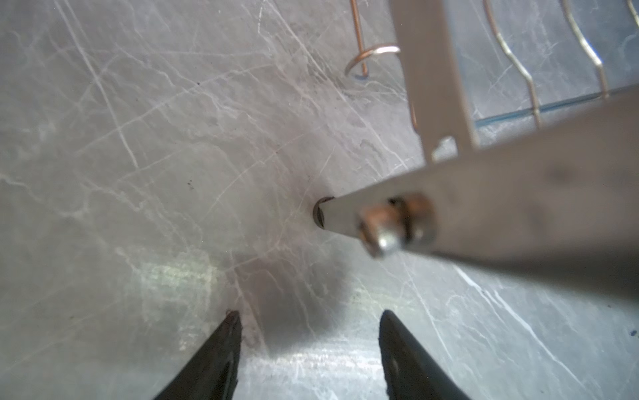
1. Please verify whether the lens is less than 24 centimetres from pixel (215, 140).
yes
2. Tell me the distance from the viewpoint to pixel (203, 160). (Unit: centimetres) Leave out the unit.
11.0
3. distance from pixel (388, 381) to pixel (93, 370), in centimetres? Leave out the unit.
12.7
